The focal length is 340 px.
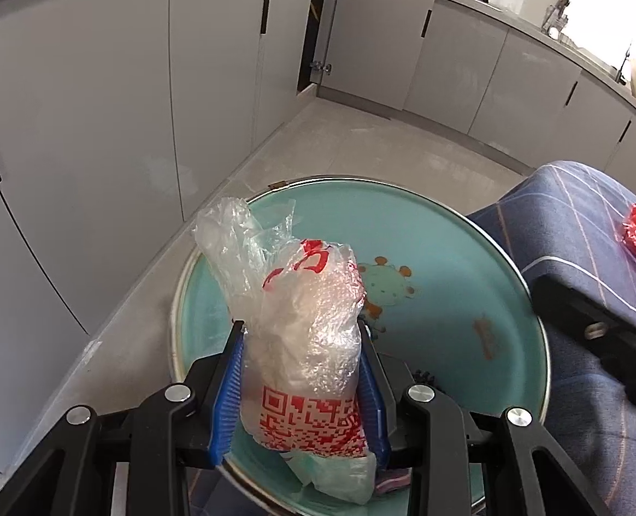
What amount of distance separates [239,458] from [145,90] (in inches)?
23.84

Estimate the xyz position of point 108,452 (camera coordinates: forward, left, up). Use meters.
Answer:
(0.059, 0.049, -0.047)

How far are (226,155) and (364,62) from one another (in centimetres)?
101.1

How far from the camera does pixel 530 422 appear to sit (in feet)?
0.202

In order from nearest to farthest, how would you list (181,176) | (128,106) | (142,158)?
1. (128,106)
2. (142,158)
3. (181,176)

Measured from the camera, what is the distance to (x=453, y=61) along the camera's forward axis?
135.0 cm

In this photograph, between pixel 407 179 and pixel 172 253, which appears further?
pixel 407 179

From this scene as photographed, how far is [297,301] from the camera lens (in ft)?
0.337

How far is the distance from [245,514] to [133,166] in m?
0.599

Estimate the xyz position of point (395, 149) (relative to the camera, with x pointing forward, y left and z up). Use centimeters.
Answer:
(150.3, -36.8, 50.7)

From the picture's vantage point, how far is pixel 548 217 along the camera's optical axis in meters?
0.239

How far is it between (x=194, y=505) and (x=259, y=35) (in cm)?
102.7

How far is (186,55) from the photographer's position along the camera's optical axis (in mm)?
553

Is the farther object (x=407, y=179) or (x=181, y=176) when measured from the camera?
(x=407, y=179)

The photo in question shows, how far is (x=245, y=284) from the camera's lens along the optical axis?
12.2cm

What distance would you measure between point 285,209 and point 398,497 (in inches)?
8.01

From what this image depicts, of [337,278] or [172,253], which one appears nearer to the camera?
[337,278]

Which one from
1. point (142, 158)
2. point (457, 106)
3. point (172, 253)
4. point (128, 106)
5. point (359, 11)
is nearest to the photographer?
point (128, 106)

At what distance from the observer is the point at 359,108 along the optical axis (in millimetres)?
1699

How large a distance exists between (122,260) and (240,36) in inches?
24.15

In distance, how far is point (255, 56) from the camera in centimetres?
83.5

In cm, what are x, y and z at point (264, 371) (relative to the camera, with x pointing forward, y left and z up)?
(9.8, 1.6, -3.5)

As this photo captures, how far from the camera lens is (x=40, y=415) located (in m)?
0.466
